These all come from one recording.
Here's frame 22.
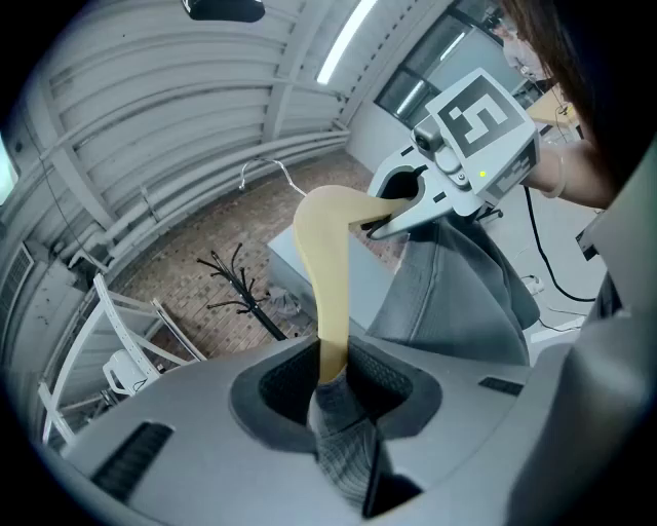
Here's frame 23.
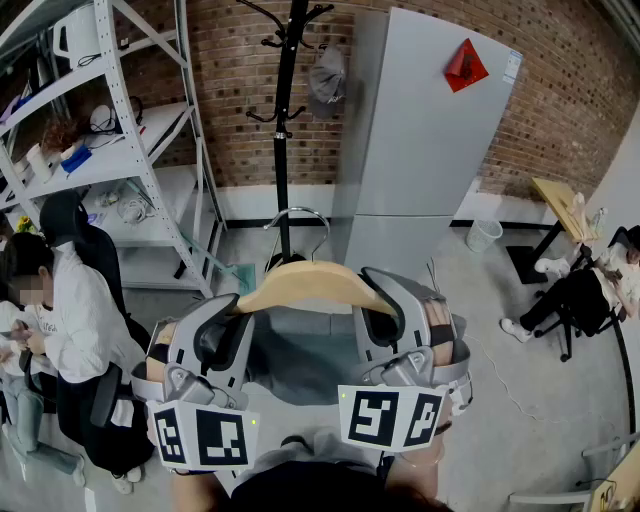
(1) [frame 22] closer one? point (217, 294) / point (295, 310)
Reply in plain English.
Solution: Point (295, 310) is nearer.
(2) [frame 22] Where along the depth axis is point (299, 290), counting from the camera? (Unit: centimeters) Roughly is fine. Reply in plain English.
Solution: Roughly 103 cm.
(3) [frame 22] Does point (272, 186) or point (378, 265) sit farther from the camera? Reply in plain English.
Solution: Point (272, 186) lies farther out.
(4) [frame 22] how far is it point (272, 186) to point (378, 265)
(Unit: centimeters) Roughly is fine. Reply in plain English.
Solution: Approximately 163 cm.
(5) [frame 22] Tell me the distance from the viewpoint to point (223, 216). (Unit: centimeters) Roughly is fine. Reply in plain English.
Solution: Maybe 137 cm.
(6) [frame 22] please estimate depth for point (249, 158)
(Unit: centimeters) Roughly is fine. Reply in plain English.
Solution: It's 139 cm away.
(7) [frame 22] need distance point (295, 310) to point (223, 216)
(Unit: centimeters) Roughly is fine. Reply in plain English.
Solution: Roughly 129 cm in a straight line.
